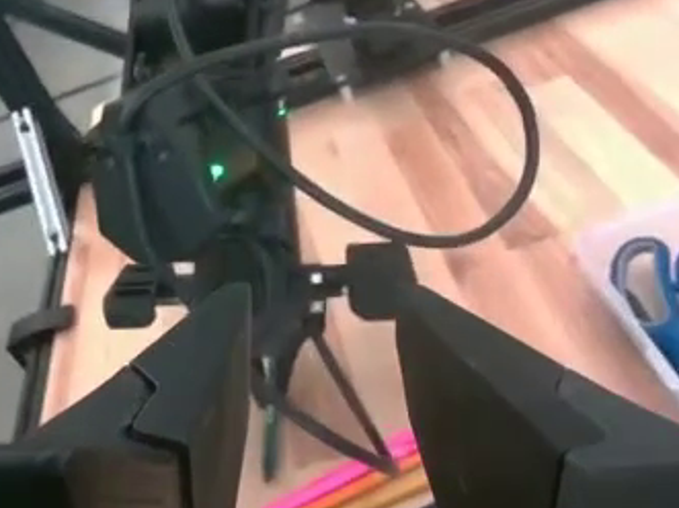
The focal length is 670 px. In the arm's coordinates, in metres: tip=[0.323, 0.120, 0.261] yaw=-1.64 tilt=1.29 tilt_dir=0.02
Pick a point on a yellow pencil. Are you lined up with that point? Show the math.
Yellow pencil: pixel (409, 486)
Going straight down, the gripper lands: below the picture
Error right in the picture ≈ -0.012 m
Error up in the picture ≈ 0.116 m
Picture right, in the arm's axes = (cos(yaw), sin(yaw)) = (cos(-1.64), sin(-1.64)) = (-0.069, -0.998)
Picture up, in the arm's axes = (-sin(yaw), cos(yaw)) = (0.998, -0.069)
Move = error right · picture right + error up · picture up = -0.012 · (-0.069, -0.998) + 0.116 · (0.998, -0.069) = (0.117, 0.004) m
New position = tip + move = (0.323, 0.120) + (0.117, 0.004) = (0.440, 0.124) m
Length of the move = √(0.117² + 0.004²) = 0.117 m
Lined up (within 0.02 m)? 0.117 ≥ 0.02, so no
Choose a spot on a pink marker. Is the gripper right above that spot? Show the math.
Pink marker: pixel (353, 470)
Going straight down, the gripper lands: below the picture
Error right in the picture ≈ -0.041 m
Error up in the picture ≈ 0.130 m
Picture right, in the arm's axes = (cos(yaw), sin(yaw)) = (cos(-1.64), sin(-1.64)) = (-0.069, -0.998)
Picture up, in the arm's axes = (-sin(yaw), cos(yaw)) = (0.998, -0.069)
Move = error right · picture right + error up · picture up = -0.041 · (-0.069, -0.998) + 0.130 · (0.998, -0.069) = (0.133, 0.032) m
New position = tip + move = (0.323, 0.120) + (0.133, 0.032) = (0.456, 0.152) m
Length of the move = √(0.133² + 0.032²) = 0.137 m
Lined up (within 0.02 m)? 0.137 ≥ 0.02, so no
